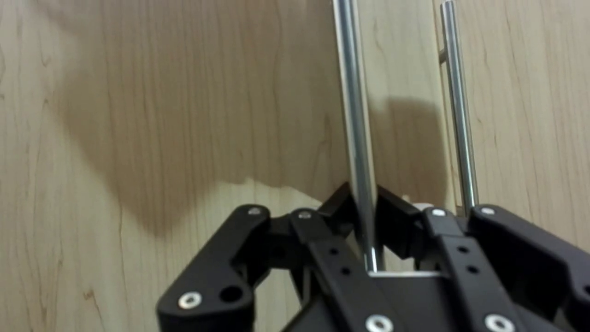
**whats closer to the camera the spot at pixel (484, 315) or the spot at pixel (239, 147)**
the spot at pixel (484, 315)

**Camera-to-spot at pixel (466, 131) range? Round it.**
approx. 24 centimeters

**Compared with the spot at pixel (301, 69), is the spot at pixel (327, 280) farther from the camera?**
no

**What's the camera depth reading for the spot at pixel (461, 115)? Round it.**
approx. 24 centimeters

